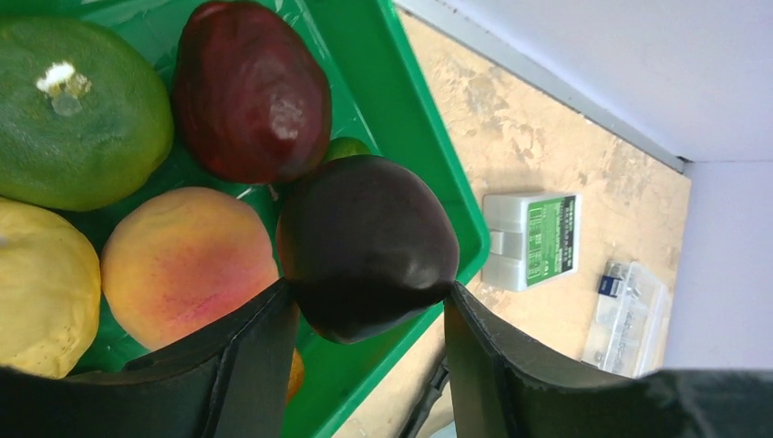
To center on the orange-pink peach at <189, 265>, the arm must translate left.
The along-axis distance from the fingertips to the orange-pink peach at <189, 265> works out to 1 cm.
